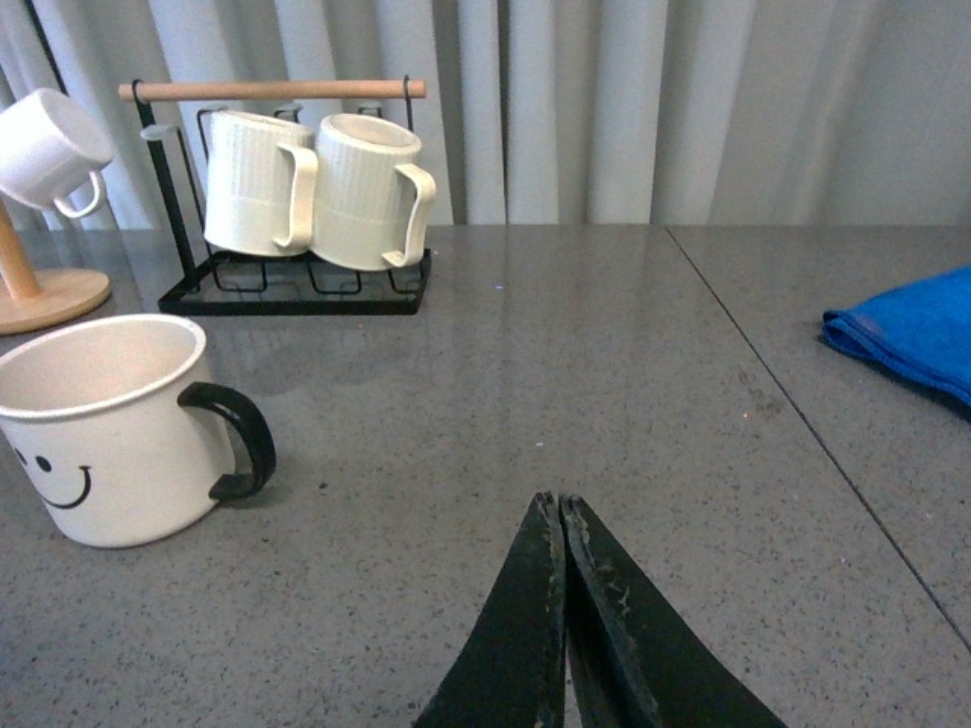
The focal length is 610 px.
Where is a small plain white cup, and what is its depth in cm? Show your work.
Location: (261, 181)
Opposite edges: (255, 254), (266, 118)
Size in pixels = √((266 - 255)² + (254 - 118)²) = 136 px
Physical size ≈ 10.0 cm
Depth = focal length × physical size / size in pixels = 610 × 10.0 / 136 = 44.9 cm
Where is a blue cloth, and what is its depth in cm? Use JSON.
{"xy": [912, 329], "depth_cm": 42.7}
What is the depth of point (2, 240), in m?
0.51
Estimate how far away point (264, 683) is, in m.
0.23
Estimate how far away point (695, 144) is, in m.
0.69
